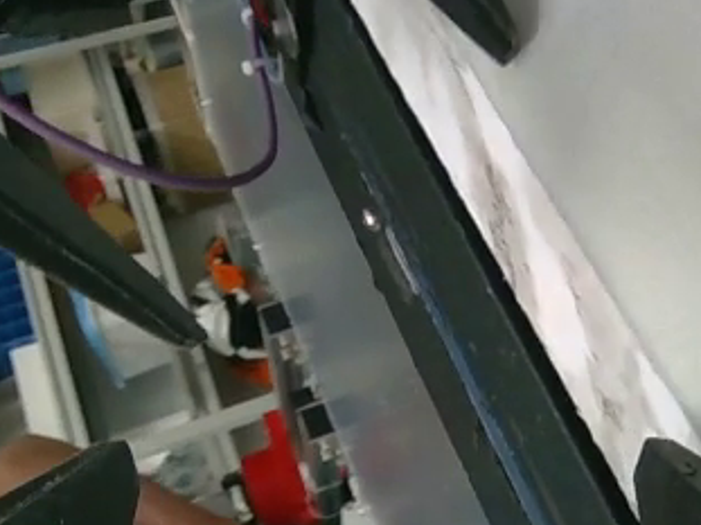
### Between pixel column 357, row 246 and pixel column 82, row 79, what's closest to the camera?
Pixel column 357, row 246, I think.

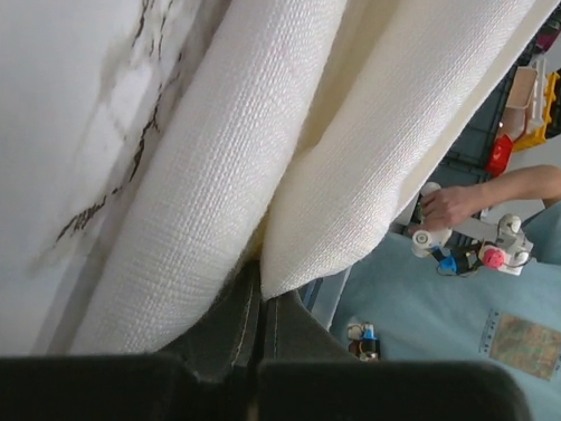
### Between pixel column 541, row 149 and pixel column 473, row 280, what's closest to the camera?
Pixel column 473, row 280, I think.

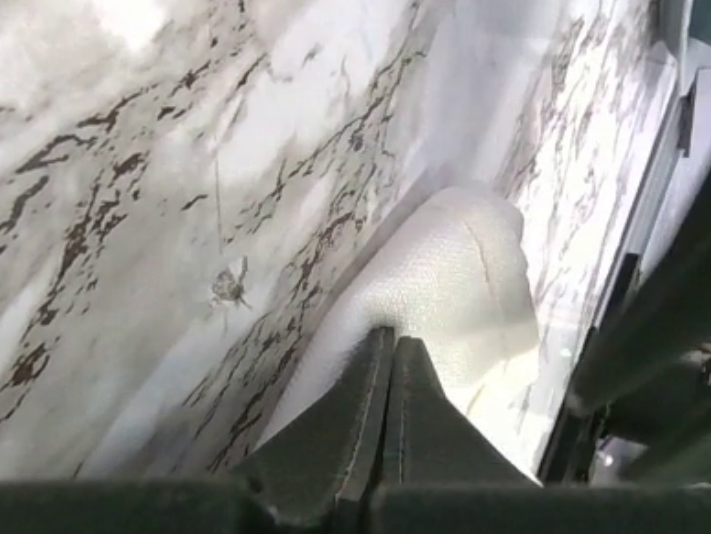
### Between pixel column 92, row 28 and pixel column 695, row 362, what's closest to the camera?
Pixel column 92, row 28, I think.

